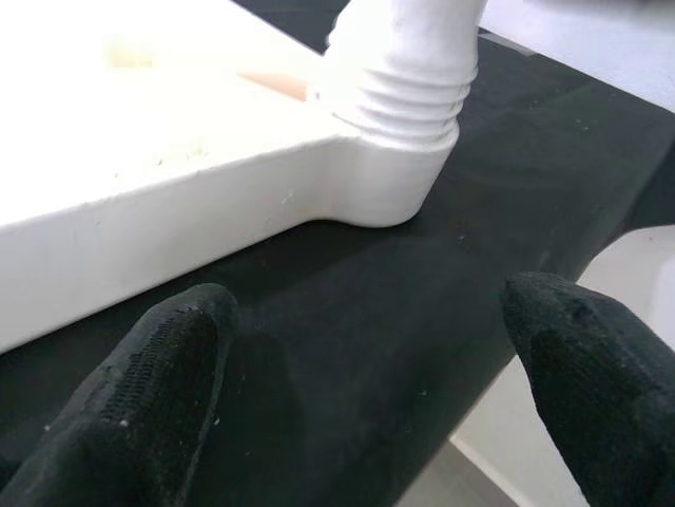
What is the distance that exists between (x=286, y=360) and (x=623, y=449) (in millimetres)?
86

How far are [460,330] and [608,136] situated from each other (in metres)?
0.29

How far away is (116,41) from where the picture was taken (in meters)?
0.23

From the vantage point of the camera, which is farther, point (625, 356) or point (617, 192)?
point (617, 192)

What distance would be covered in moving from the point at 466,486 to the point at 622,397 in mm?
896

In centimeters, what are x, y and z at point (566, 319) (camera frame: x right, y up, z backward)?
(4.1, -1.2, -7.7)

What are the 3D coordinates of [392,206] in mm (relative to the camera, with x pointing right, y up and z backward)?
(21, 18, -173)

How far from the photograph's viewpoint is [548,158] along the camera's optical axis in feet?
0.96

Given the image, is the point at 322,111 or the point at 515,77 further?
the point at 515,77

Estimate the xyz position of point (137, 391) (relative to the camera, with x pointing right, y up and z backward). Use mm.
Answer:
(-30, -21, -63)

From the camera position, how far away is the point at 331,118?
0.503 ft

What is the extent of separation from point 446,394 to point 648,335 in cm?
7.7

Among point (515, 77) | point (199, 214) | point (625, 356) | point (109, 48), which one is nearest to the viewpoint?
point (625, 356)

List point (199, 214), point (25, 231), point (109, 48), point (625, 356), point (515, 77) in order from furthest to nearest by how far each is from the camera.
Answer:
point (515, 77)
point (109, 48)
point (199, 214)
point (25, 231)
point (625, 356)

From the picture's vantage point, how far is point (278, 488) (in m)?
0.10

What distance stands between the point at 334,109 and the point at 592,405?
0.396 ft

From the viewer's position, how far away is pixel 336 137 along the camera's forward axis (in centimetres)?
14.6

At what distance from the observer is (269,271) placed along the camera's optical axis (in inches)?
5.94

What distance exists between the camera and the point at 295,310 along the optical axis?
0.466 ft

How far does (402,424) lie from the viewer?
122mm

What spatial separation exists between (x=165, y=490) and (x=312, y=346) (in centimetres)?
7.1

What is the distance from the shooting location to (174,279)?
13.6 cm

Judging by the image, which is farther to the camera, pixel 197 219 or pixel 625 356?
pixel 197 219
